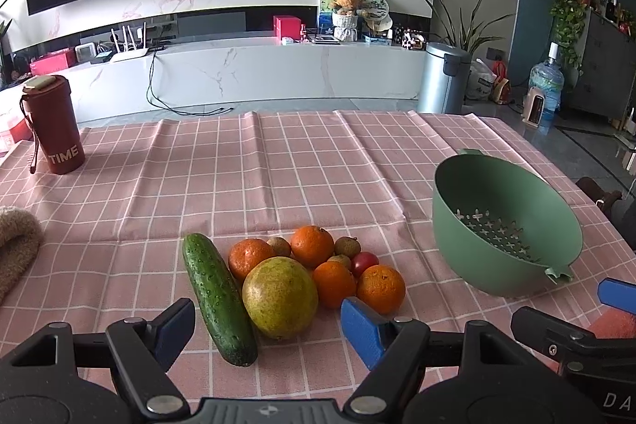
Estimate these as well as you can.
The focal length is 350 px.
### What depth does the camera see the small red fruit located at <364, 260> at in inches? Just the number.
13.1

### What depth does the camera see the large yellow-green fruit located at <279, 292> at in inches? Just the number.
10.3

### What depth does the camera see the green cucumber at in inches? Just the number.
10.7

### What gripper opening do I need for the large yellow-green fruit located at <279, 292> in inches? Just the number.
2.3

